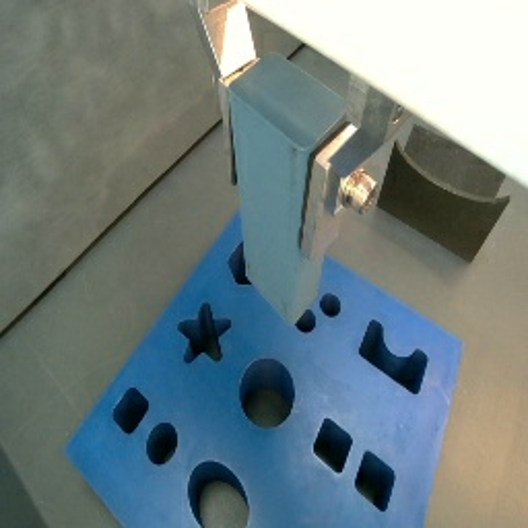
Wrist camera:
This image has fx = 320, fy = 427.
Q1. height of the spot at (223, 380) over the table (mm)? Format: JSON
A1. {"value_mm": 50}

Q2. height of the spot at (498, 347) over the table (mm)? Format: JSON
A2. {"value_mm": 0}

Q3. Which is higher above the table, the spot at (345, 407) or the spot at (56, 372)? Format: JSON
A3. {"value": "spot at (345, 407)"}

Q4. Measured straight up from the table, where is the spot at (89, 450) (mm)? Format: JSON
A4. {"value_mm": 50}

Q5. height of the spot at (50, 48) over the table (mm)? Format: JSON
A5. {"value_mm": 124}

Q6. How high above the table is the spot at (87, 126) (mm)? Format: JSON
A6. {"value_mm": 70}

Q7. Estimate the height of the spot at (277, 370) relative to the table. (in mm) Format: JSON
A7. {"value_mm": 39}

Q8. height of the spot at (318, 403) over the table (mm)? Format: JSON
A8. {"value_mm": 50}

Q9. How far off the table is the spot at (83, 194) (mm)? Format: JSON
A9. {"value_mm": 35}

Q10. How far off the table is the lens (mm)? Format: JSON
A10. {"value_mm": 294}

